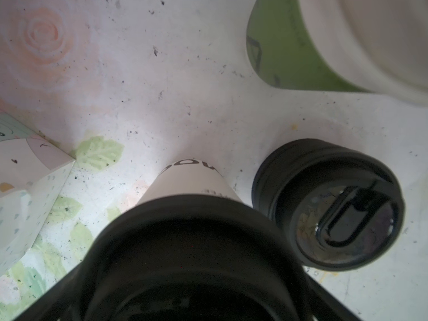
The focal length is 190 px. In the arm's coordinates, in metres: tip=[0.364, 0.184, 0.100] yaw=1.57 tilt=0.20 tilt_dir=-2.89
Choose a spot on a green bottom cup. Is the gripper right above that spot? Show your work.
Green bottom cup: pixel (360, 42)
Going straight down, the gripper lands at: (189, 193)
Error right in the picture ≈ 0.044 m
Error up in the picture ≈ 0.088 m
Picture right, in the arm's axes = (cos(yaw), sin(yaw)) = (cos(1.57), sin(1.57)) = (0.001, 1.000)
Picture up, in the arm's axes = (-sin(yaw), cos(yaw)) = (-1.000, 0.001)
Move = error right × picture right + error up × picture up = 0.044 × (0.001, 1.000) + 0.088 × (-1.000, 0.001) = (-0.088, 0.044) m
Target = tip + move = (0.364, 0.184) + (-0.088, 0.044) = (0.276, 0.228) m
Length of the move = √((-0.088)² + 0.044²) = 0.098 m
Lined up (within 0.02 m)? 0.098 ≥ 0.02, so no
